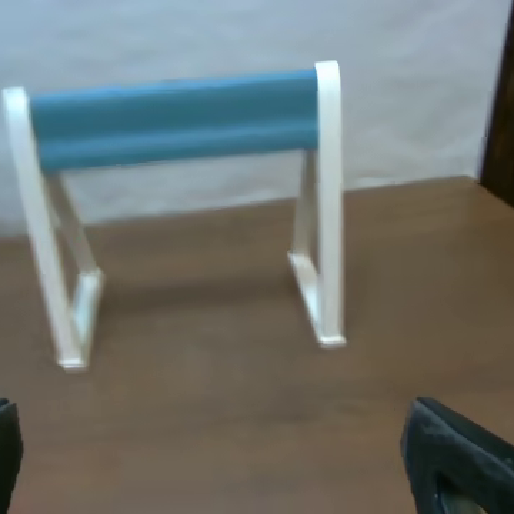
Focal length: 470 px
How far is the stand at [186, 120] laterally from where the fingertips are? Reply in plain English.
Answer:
The TCP must translate sideways to align with the stand at [186, 120], by 28 mm to the left.
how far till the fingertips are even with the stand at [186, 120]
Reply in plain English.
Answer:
The gripper's remaining advance to be level with the stand at [186, 120] is 349 mm.
